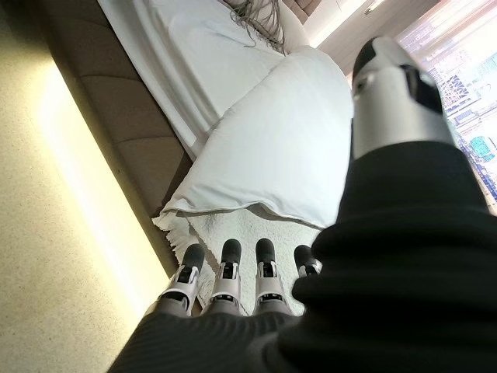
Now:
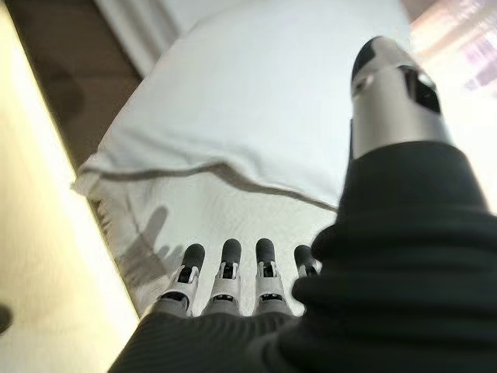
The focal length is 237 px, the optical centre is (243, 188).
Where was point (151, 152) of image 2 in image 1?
[216, 198]
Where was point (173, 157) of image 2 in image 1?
[230, 201]
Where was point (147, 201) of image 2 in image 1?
[210, 230]
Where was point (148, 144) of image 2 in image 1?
[214, 193]
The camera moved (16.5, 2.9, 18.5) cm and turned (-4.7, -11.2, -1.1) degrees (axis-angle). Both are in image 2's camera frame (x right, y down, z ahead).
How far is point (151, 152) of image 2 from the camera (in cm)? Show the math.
Same point in image 1: (216, 198)
Lens distortion: small
Without the rotation = (216, 198) rotated by (4.7, 11.2, 1.1) degrees = (263, 178)
Shift in x = 263 - 151 = 112 px
Pixels from centre = 263 - 243 = 20 px
Depth = (focal length × move right - pixels from centre × move ahead) / shift = (237 × 16.5 - 20 × 18.5) / 112 = (3910.5 - 370) / 112 = 3540.5 / 112 = 31.6 cm
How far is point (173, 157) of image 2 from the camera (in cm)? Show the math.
Same point in image 1: (230, 201)
Lens distortion: small
Without the rotation = (230, 201) rotated by (4.7, 11.2, 1.1) degrees = (277, 182)
Shift in x = 277 - 173 = 104 px
Pixels from centre = 277 - 243 = 34 px
Depth = (focal length × move right - pixels from centre × move ahead) / shift = (237 × 16.5 - 34 × 18.5) / 104 = (3910.5 - 629) / 104 = 3281.5 / 104 = 31.6 cm
